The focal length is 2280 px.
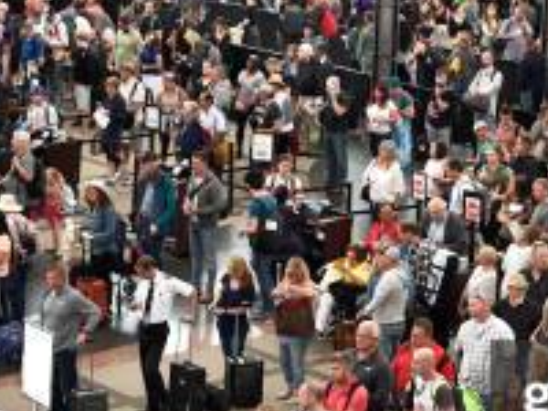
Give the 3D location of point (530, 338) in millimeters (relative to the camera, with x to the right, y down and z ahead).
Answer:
(2076, 1076, 18427)

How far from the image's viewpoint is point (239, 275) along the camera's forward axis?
1962 centimetres

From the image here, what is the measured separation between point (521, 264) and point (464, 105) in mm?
10926

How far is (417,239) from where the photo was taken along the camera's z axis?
21578 millimetres

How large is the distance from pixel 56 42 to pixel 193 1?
517 centimetres

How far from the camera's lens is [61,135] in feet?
95.2

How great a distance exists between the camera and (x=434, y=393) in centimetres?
1655

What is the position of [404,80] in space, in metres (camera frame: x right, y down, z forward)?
(1.88, -1.80, 32.92)

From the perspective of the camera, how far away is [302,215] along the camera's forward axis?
23.2 m

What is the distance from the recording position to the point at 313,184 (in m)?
28.8

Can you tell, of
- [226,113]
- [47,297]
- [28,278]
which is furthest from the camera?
[226,113]

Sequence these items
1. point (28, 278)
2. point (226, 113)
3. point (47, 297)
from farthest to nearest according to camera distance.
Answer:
point (226, 113), point (28, 278), point (47, 297)

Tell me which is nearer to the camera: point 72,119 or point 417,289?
point 417,289

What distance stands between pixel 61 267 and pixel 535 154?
8.21 m

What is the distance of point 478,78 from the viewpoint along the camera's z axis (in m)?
30.6

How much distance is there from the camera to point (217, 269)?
77.2 ft

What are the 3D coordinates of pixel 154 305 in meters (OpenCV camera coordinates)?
(-1.01, 0.85, 19.46)

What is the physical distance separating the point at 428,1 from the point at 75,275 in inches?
647

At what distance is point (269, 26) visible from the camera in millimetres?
38069

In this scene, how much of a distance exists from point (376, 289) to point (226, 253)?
524 centimetres

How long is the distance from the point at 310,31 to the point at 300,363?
55.3 feet

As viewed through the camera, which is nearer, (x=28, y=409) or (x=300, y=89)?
(x=28, y=409)

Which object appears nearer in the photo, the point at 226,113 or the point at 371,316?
the point at 371,316
